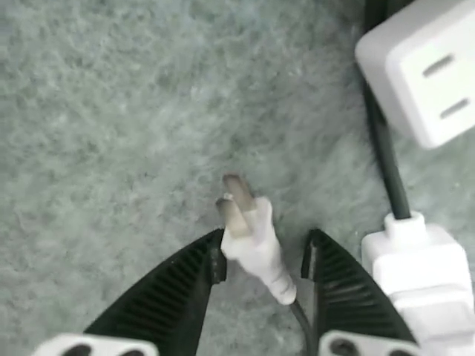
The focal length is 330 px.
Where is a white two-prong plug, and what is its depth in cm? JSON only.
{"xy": [251, 236], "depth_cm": 10.4}
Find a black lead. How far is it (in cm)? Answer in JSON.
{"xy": [386, 148], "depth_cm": 10.5}
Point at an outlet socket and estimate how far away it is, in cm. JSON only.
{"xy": [423, 70], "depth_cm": 7.4}
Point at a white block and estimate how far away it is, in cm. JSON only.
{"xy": [415, 275], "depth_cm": 10.5}
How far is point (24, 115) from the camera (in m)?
0.105
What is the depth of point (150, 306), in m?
0.089
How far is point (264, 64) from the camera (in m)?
0.096
